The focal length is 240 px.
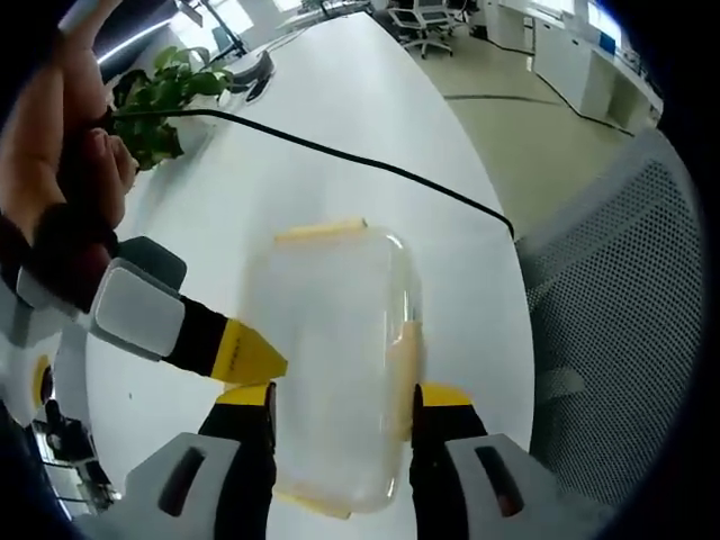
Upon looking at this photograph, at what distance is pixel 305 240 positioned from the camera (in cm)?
23.8

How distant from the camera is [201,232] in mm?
306

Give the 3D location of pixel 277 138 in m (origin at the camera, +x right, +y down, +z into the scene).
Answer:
(-0.120, -0.214, 0.325)

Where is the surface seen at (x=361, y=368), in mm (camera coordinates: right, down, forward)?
(7, 76, 181)

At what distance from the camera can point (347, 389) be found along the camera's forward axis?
17.9 centimetres

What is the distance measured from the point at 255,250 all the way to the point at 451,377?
234mm

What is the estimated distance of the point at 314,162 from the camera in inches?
10.85

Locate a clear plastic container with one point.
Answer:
(332, 338)

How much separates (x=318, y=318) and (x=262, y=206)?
0.165 metres

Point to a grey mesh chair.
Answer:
(608, 315)

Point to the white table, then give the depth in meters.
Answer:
(338, 101), 0.319 meters

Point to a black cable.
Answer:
[372, 164]

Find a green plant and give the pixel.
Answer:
(163, 101)

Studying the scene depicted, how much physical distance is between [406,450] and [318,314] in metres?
0.140

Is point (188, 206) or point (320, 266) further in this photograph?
point (188, 206)

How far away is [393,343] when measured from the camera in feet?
0.593

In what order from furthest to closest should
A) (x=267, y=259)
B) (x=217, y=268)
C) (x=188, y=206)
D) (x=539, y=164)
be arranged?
(x=539, y=164)
(x=188, y=206)
(x=217, y=268)
(x=267, y=259)

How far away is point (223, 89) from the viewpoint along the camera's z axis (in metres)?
0.370

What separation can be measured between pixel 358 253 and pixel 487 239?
11.8cm

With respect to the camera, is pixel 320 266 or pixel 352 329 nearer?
pixel 352 329

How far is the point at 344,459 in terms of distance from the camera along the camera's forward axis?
0.157 m

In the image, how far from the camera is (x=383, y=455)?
151mm
